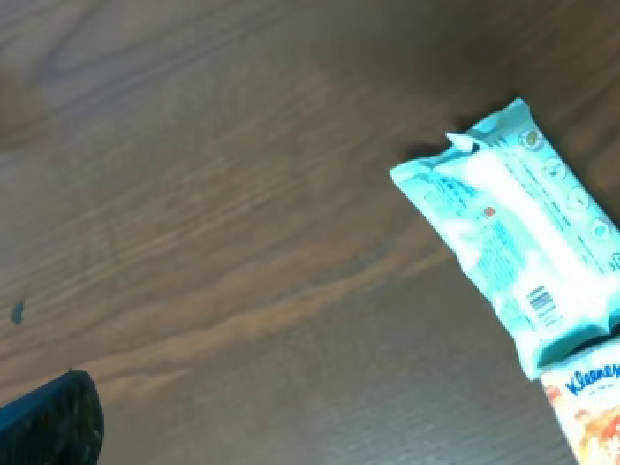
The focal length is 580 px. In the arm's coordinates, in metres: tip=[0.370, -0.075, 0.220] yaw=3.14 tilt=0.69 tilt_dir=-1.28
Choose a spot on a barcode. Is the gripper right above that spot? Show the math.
Barcode: pixel (543, 303)
Going straight down, the gripper lands at: (479, 365)
Gap right in the image ≈ 0.035 m
Gap up in the image ≈ 0.032 m
Image right, in the arm's axes = (cos(yaw), sin(yaw)) = (cos(3.14), sin(3.14)) = (-1.000, 0.002)
Image up, in the arm's axes = (-sin(yaw), cos(yaw)) = (-0.002, -1.000)
Move = gap right · image right + gap up · image up = 0.035 · (-1.000, 0.002) + 0.032 · (-0.002, -1.000) = (-0.035, -0.032) m
Goal = tip + move = (0.370, -0.075) + (-0.035, -0.032) = (0.335, -0.107) m
Length of the move = √((-0.035)² + (-0.032)²) = 0.047 m
Lined up (within 0.02 m)? 0.047 ≥ 0.02, so no
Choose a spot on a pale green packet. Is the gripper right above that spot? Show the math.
Pale green packet: pixel (562, 274)
Going straight down, the gripper lands at: (479, 365)
Gap right in the image ≈ 0.045 m
Gap up in the image ≈ 0.046 m
Image right, in the arm's axes = (cos(yaw), sin(yaw)) = (cos(3.14), sin(3.14)) = (-1.000, 0.002)
Image up, in the arm's axes = (-sin(yaw), cos(yaw)) = (-0.002, -1.000)
Move = gap right · image right + gap up · image up = 0.045 · (-1.000, 0.002) + 0.046 · (-0.002, -1.000) = (-0.045, -0.046) m
Goal = tip + move = (0.370, -0.075) + (-0.045, -0.046) = (0.325, -0.121) m
Length of the move = √((-0.045)² + (-0.046)²) = 0.064 m
Lined up (within 0.02 m)? 0.064 ≥ 0.02, so no
